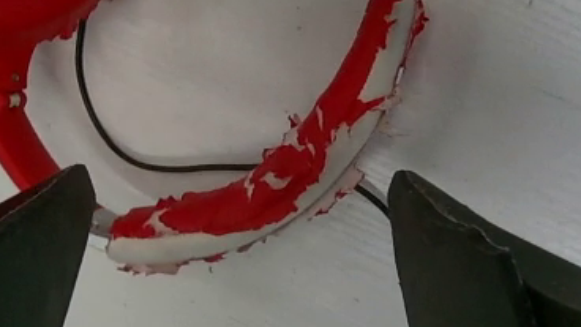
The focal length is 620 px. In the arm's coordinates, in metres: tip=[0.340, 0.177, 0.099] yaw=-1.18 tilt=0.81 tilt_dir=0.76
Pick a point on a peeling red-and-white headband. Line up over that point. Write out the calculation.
Peeling red-and-white headband: at (307, 131)
Spot straight below the gripper: (304, 147)
Gap right in the picture ≈ 0.000 m
Gap up in the picture ≈ 0.004 m
Picture right, in the arm's axes = (cos(yaw), sin(yaw)) = (cos(-1.18), sin(-1.18)) = (0.381, -0.925)
Picture up, in the arm's axes = (-sin(yaw), cos(yaw)) = (0.925, 0.381)
Move = gap right × picture right + gap up × picture up = 0.000 × (0.381, -0.925) + 0.004 × (0.925, 0.381) = (0.004, 0.002) m
New position = tip + move = (0.340, 0.177) + (0.004, 0.002) = (0.344, 0.179) m
Distance to move = √(0.004² + 0.002²) = 0.004 m
Lined up already (within 0.02 m)? 0.004 < 0.02, so yes
